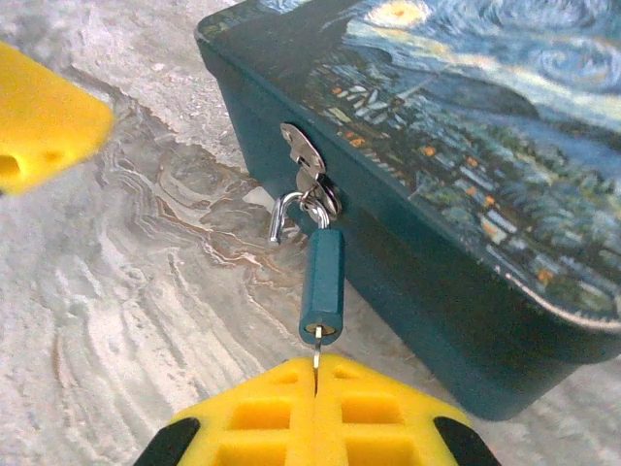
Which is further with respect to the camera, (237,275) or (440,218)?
(237,275)

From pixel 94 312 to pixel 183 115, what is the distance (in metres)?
0.14

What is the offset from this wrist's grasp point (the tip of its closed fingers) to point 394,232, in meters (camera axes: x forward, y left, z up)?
(0.005, -0.020, 0.036)

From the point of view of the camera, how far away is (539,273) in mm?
72

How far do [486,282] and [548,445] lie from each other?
0.07 metres

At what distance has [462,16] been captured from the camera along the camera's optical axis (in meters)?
0.13

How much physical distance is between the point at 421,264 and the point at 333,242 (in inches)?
0.97

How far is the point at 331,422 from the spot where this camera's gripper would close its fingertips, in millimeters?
31

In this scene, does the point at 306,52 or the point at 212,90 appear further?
the point at 212,90

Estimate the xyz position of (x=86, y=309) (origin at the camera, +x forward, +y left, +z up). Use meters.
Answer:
(0.162, 0.098, -0.033)

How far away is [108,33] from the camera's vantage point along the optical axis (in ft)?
1.13

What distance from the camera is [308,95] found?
0.369ft

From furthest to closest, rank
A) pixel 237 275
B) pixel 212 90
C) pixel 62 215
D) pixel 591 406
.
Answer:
1. pixel 212 90
2. pixel 62 215
3. pixel 237 275
4. pixel 591 406

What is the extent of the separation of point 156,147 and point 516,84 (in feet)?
0.64

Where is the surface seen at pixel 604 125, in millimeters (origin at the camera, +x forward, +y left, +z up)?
(91, -71, 26)

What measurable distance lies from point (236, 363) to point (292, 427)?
0.08m

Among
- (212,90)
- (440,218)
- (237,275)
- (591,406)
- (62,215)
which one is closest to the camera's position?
(440,218)

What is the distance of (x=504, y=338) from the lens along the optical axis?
84 millimetres

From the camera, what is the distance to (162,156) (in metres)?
0.22

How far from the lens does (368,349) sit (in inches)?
5.41

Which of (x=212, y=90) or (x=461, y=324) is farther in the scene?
(x=212, y=90)

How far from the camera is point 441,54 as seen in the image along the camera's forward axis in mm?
117

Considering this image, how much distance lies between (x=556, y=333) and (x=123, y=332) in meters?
0.15

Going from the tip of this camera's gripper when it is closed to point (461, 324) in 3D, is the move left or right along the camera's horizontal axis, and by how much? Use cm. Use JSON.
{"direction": "right", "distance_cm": 3.7}

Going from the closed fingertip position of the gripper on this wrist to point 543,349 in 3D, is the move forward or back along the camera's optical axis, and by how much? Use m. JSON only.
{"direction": "back", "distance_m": 0.018}

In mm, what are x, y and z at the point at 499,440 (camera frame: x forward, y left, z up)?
(115, -57, -64)

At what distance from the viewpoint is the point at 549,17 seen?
12.2 centimetres
